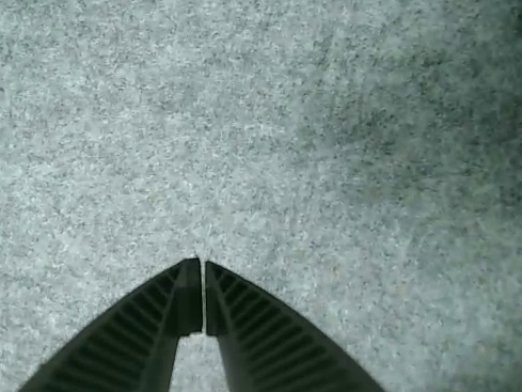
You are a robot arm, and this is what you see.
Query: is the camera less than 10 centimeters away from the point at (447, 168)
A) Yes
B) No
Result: B) No
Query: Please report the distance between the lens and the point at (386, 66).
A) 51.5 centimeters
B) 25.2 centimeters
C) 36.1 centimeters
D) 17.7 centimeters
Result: D) 17.7 centimeters
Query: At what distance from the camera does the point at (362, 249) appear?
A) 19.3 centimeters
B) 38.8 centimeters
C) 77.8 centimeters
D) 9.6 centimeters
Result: A) 19.3 centimeters
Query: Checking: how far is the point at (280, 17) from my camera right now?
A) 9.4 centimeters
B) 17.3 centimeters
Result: B) 17.3 centimeters
